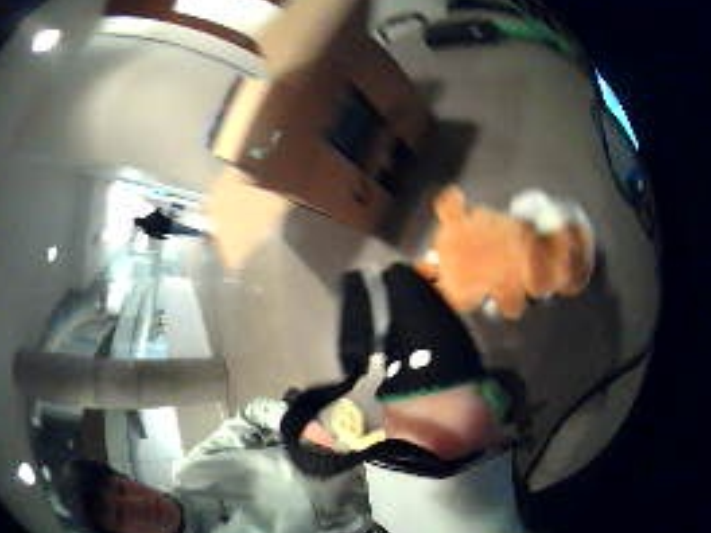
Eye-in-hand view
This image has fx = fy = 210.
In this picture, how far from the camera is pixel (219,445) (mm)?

363 mm.

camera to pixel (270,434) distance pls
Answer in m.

0.452 m.

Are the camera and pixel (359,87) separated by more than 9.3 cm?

Yep.

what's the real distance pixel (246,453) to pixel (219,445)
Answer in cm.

9.3 cm.

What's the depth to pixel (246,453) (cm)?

35.6 cm.

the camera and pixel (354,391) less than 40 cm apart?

Yep.

